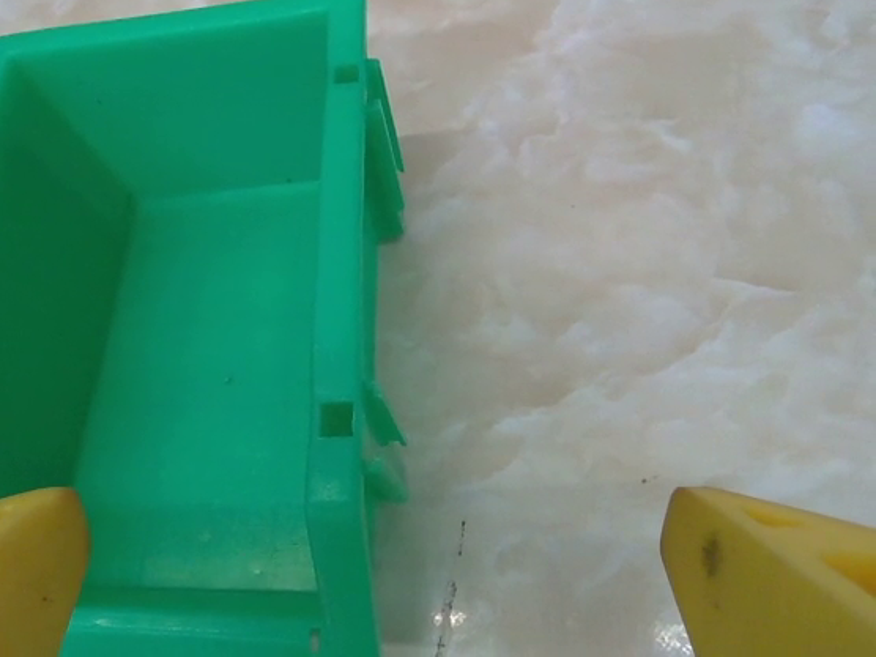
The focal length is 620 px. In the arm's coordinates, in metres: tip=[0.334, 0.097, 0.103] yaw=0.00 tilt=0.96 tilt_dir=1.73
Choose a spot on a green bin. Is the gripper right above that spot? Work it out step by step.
Green bin: pixel (183, 374)
Going straight down, the gripper lands at: (445, 566)
Offset right in the picture ≈ -0.086 m
Offset up in the picture ≈ 0.062 m
Picture right, in the arm's axes = (cos(yaw), sin(yaw)) = (cos(0.00), sin(0.00)) = (1.000, 0.000)
Picture up, in the arm's axes = (-sin(yaw), cos(yaw)) = (0.000, 1.000)
Move = offset right × picture right + offset up × picture up = -0.086 × (1.000, 0.000) + 0.062 × (0.000, 1.000) = (-0.086, 0.062) m
Target = tip + move = (0.334, 0.097) + (-0.086, 0.062) = (0.248, 0.159) m
Length of the move = √((-0.086)² + 0.062²) = 0.106 m
Lined up (within 0.02 m)? 0.106 ≥ 0.02, so no
